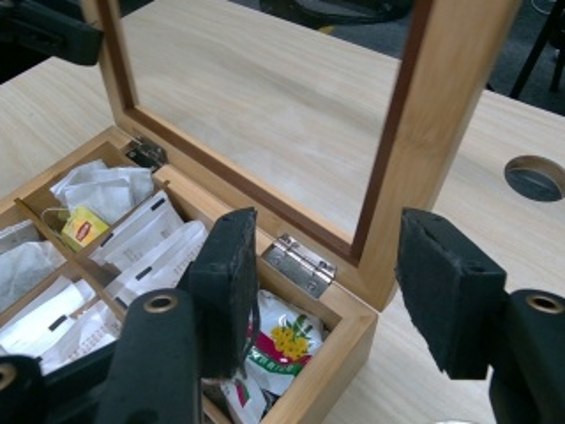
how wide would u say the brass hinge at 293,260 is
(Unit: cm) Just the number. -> 1.8
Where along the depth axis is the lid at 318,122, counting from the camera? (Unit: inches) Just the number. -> 14.6
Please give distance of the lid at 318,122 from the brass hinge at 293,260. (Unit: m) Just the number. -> 0.204
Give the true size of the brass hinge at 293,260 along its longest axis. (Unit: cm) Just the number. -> 3.7
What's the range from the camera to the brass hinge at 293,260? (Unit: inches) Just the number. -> 7.9
